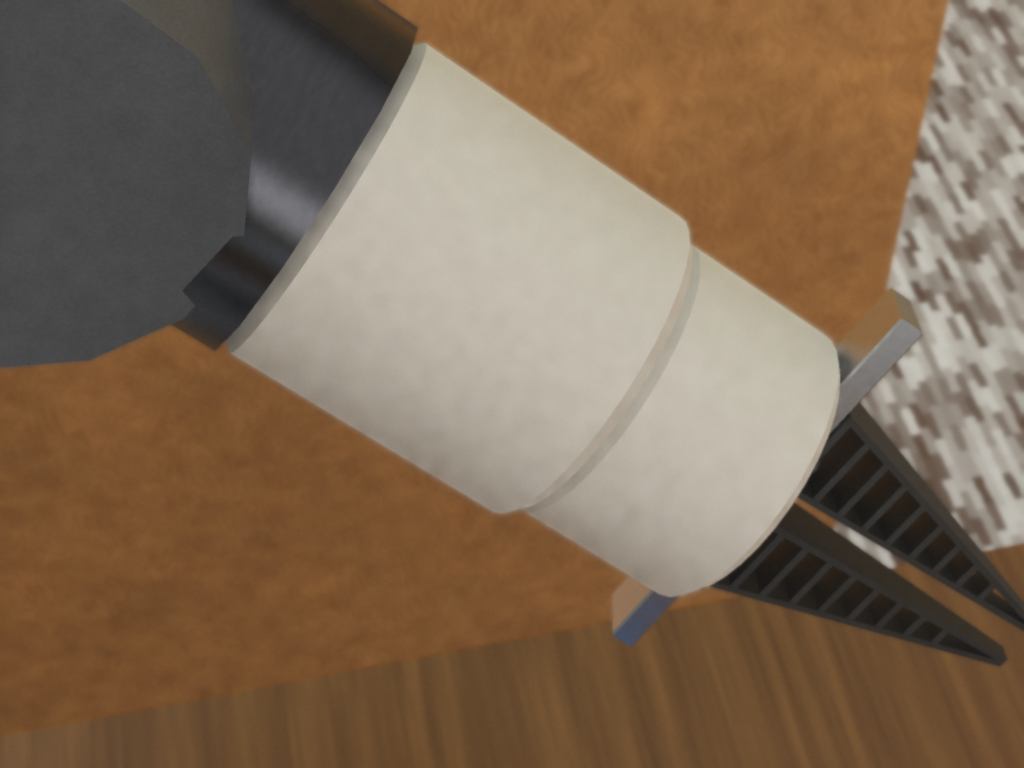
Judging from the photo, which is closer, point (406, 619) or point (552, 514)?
point (552, 514)

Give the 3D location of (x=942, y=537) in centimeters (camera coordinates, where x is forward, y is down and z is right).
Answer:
(36.1, 3.4, 9.4)

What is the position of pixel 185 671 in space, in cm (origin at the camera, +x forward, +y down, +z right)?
(106.7, 18.6, -21.1)

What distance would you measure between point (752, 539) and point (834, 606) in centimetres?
5.4

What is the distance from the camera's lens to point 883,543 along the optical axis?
35.3 centimetres

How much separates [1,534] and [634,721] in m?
0.549

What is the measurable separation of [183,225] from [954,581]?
0.184 metres

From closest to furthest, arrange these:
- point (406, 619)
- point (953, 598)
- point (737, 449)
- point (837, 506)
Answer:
point (737, 449)
point (837, 506)
point (953, 598)
point (406, 619)

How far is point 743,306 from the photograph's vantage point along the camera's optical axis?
12.87 inches

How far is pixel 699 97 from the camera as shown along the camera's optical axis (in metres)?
0.777

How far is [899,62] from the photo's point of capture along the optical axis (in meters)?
0.785

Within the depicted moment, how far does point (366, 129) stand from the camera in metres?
0.292

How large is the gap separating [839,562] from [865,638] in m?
0.146

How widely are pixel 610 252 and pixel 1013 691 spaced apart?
0.242 m

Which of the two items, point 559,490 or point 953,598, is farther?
point 953,598

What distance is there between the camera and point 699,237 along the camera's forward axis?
85.0cm

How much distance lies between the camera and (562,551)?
3.437 ft

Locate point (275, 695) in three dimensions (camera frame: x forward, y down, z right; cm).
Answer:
(48.6, 9.2, -7.0)

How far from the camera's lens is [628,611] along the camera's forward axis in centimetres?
36.5

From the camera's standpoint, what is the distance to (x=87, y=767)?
0.473 metres

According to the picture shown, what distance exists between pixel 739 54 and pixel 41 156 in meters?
0.534

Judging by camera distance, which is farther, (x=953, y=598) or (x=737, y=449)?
(x=953, y=598)

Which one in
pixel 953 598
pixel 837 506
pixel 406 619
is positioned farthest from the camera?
pixel 406 619
